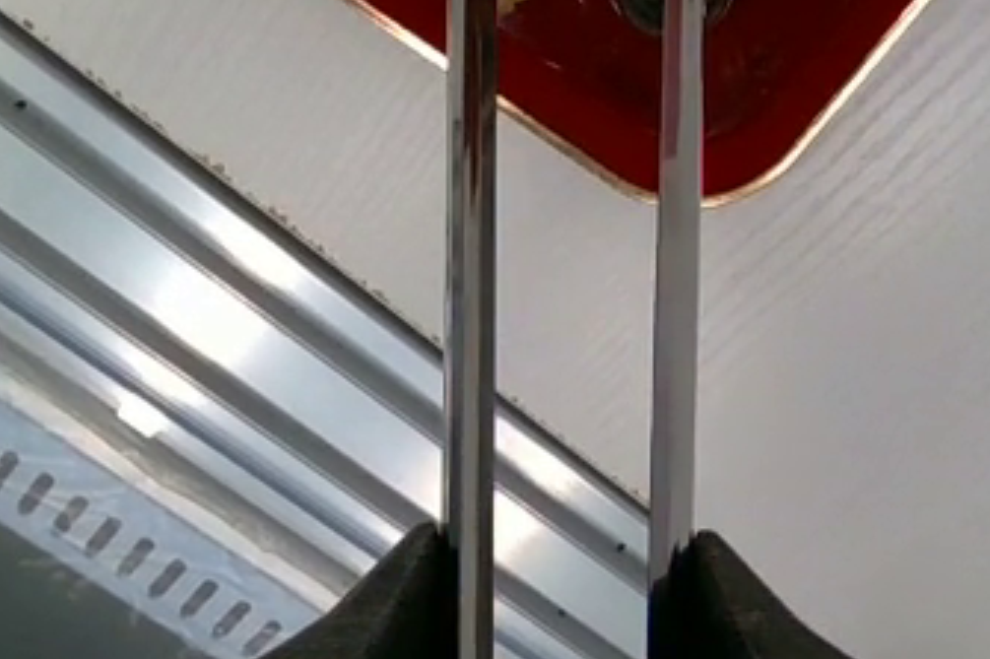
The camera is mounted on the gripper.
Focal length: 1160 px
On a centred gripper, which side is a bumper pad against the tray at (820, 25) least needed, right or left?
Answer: left
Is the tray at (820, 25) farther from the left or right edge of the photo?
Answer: left
